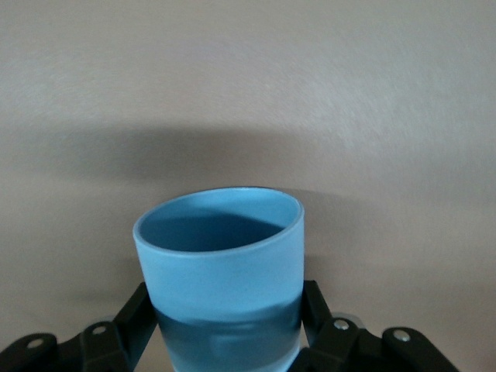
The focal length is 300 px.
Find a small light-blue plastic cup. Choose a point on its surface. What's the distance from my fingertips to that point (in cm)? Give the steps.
Where the fingertips would meet: at (230, 296), depth ~ 16.4 cm
Small light-blue plastic cup: at (235, 308), depth ~ 11.8 cm
Ahead = object depth - fingertip depth = 11.8 - 16.4 = -4.6 cm
Right of the fingertips ~ 0.5 cm
Down from the fingertips ~ -1.2 cm
Straight-line distance = sqrt(ahead**2 + right**2 + down**2) = sqrt((-4.6)**2 + 0.5**2 + (-1.2)**2) = 4.8 cm
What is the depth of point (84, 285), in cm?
18.6
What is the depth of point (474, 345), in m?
0.18
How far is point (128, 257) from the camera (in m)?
0.18
